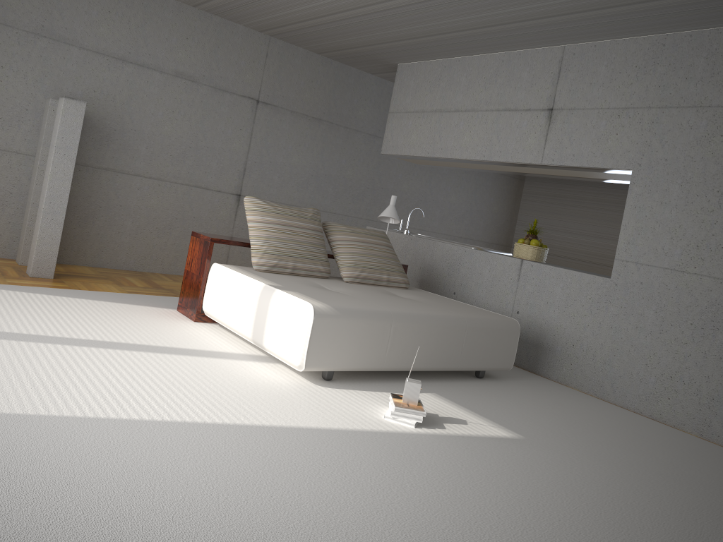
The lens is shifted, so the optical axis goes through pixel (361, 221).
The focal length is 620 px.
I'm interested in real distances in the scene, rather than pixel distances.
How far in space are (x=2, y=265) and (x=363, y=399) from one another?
4.14 meters

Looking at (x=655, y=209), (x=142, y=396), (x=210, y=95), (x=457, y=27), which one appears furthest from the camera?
(x=210, y=95)

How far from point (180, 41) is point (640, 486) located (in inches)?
250

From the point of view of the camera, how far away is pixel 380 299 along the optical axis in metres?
4.87

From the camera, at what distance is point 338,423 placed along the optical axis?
11.2 feet

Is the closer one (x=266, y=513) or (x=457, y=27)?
(x=266, y=513)

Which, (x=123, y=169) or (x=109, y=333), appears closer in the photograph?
(x=109, y=333)

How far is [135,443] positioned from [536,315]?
415cm

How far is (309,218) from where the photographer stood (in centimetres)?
564

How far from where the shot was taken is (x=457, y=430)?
369 centimetres

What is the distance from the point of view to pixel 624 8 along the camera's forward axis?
493 centimetres

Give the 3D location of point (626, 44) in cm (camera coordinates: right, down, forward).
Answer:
(236, -157, 556)

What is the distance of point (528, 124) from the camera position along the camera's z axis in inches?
247

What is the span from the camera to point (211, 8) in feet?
23.6

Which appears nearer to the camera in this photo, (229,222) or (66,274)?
(66,274)

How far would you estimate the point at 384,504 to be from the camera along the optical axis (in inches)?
99.9

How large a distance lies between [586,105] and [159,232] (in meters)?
4.89

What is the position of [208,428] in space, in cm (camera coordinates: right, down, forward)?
(-73, 99, 298)

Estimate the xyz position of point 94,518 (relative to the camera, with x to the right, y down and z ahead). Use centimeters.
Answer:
(-87, 97, 204)

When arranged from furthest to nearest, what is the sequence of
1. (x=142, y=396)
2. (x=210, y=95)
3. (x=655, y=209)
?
1. (x=210, y=95)
2. (x=655, y=209)
3. (x=142, y=396)

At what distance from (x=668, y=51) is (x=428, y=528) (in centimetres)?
451

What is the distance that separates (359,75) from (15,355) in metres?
6.30

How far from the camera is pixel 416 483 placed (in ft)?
9.21
